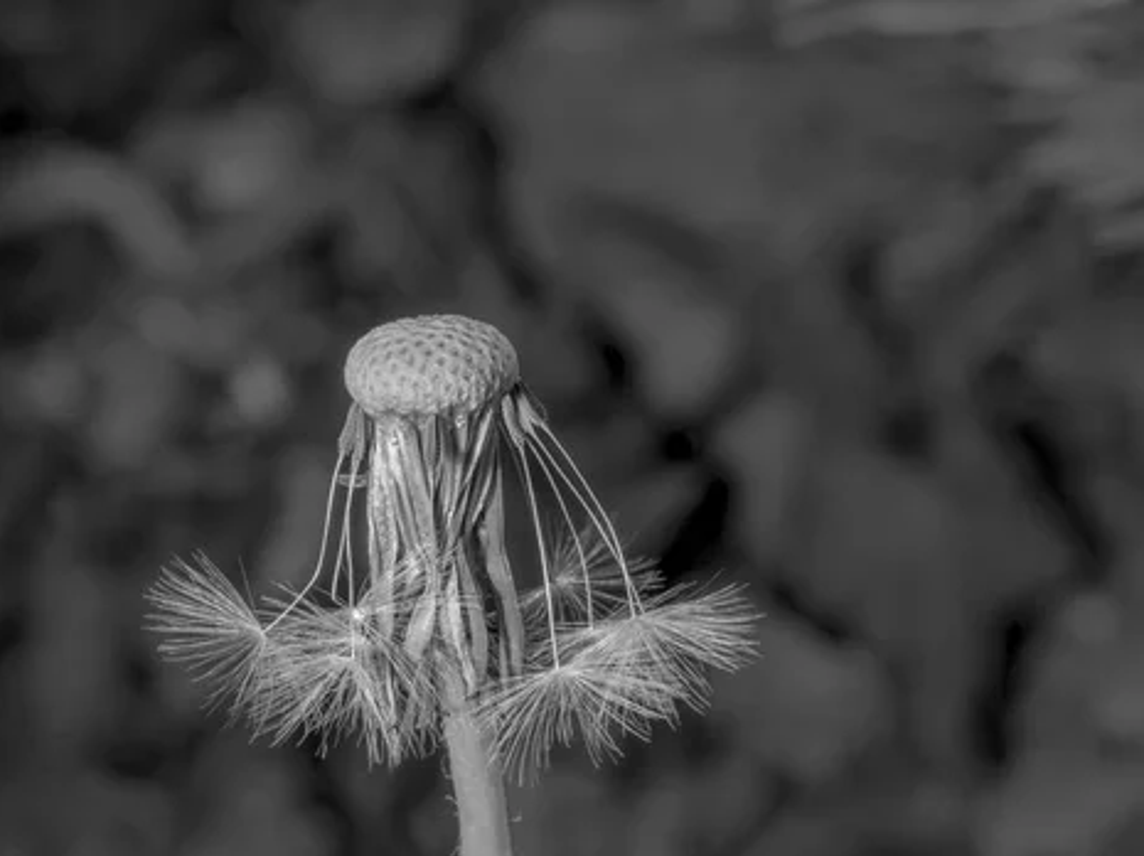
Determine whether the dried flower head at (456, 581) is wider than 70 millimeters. no
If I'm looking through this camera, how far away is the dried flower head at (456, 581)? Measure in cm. 17.2 centimeters or so.
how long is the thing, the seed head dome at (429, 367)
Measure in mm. Maybe 11 millimeters.
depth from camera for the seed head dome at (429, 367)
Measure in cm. Depth: 17.4 centimeters.
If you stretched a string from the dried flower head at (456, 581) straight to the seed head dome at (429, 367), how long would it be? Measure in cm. approx 1.3 centimeters
